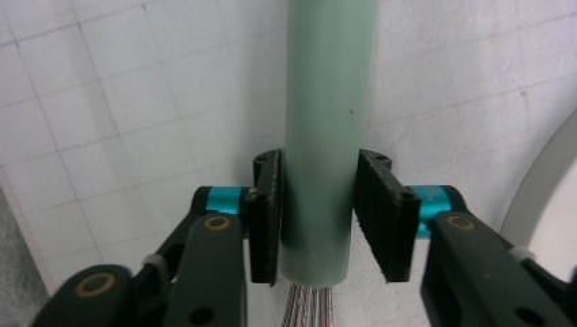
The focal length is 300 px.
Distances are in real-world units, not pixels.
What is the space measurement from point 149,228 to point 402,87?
0.349 ft

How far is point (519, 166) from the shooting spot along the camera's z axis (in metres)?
0.105

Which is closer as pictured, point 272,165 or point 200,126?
point 272,165

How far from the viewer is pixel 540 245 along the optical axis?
0.099 m

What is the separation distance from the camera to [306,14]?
0.237 ft

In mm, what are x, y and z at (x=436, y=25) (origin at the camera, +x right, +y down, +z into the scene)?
(49, -46, 98)

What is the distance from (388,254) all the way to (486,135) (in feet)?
0.218

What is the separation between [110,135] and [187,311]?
3.39 inches

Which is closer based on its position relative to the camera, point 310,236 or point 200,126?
point 310,236

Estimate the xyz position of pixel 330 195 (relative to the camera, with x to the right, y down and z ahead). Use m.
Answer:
(0.011, 0.009, 0.079)

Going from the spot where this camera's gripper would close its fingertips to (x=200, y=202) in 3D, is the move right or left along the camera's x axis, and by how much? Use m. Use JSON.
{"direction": "left", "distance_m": 0.031}

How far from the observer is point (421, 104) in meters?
0.102

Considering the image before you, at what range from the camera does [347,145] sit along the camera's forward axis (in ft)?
0.255

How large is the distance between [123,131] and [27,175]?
0.137 feet

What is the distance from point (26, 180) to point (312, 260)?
0.112 m

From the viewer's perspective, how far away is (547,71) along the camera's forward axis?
3.91 inches

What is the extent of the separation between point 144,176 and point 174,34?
2.03 inches

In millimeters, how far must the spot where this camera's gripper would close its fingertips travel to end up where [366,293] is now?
50

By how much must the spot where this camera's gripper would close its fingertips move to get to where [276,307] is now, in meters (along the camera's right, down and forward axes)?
(-0.013, 0.050, 0.004)

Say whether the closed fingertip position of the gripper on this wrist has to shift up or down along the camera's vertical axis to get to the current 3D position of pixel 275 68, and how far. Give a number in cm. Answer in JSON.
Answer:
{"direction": "up", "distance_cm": 3.9}

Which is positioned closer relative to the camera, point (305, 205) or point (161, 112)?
point (305, 205)

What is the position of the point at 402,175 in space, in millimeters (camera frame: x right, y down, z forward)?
(41, 4, 107)

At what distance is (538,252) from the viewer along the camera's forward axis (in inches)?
3.91

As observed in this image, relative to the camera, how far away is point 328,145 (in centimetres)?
7.6

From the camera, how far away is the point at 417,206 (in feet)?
0.207
